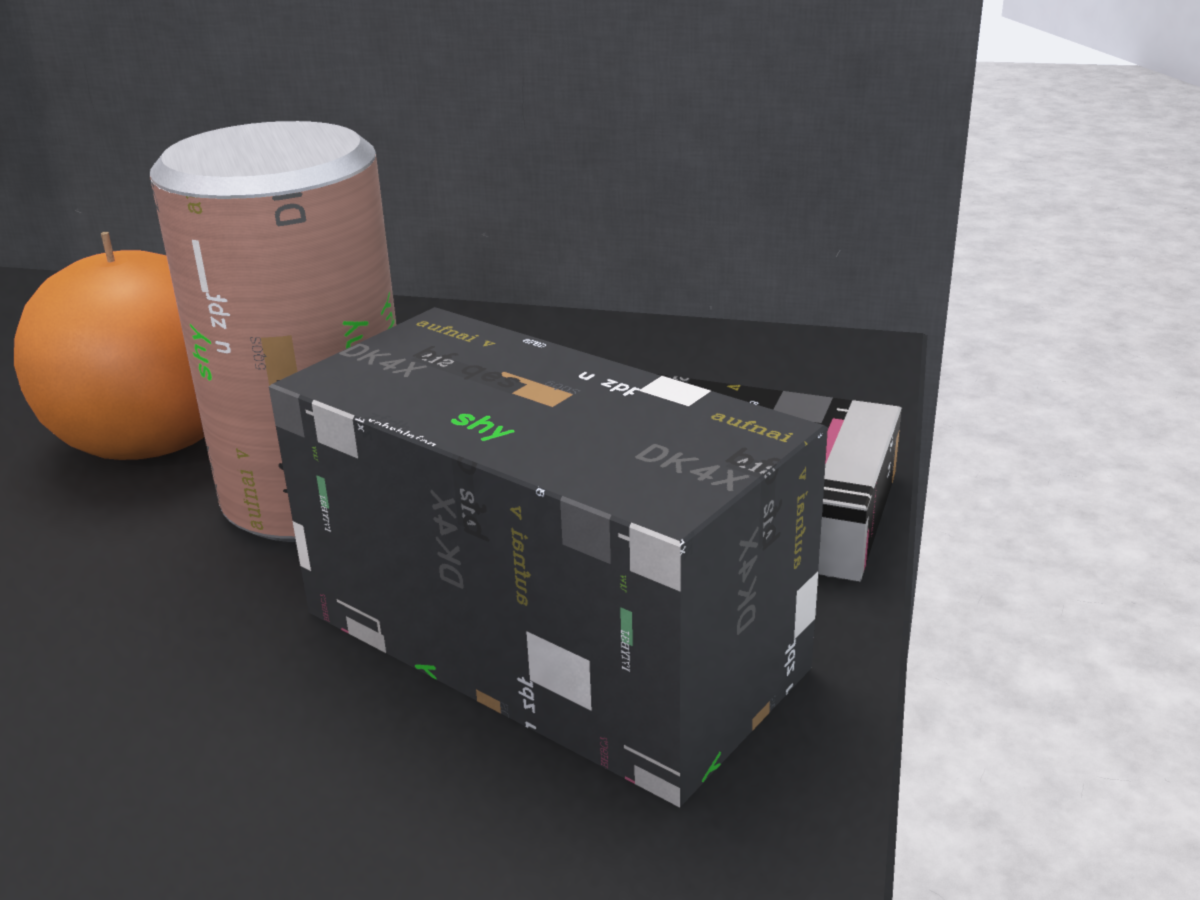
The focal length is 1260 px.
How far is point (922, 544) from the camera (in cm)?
178.0
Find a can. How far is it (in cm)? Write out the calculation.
Pixel: (268, 283)
Edges: (187, 350), (393, 306)
Size in the image = √((393 − 187)² + (350 − 306)²) = 211 px
Actual size ≈ 6.4 cm
Distance from the camera = focal length × actual size / size in the image = 1260 × 6.4 / 211 = 38.2 cm
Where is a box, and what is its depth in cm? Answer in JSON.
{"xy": [560, 537], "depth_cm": 28.9}
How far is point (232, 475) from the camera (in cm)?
40.0
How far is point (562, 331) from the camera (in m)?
0.550
